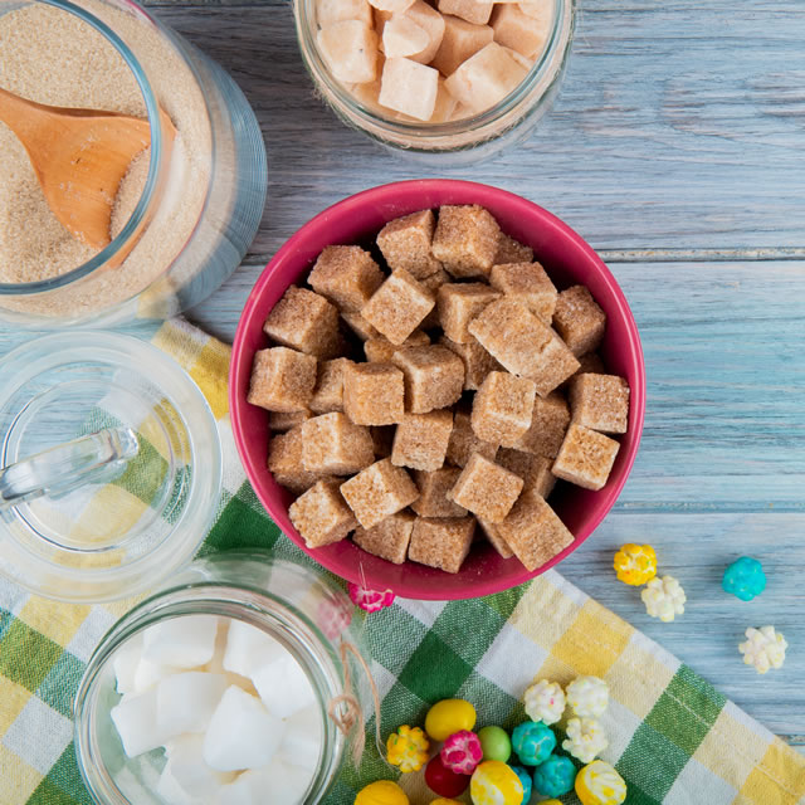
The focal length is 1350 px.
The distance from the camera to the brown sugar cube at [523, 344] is 15.6 inches.
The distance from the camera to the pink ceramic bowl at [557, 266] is 16.6 inches.
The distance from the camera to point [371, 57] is 15.7 inches.
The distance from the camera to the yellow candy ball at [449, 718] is 17.8 inches.
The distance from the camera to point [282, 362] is 16.0 inches.
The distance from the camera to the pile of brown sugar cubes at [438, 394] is 16.0 inches.
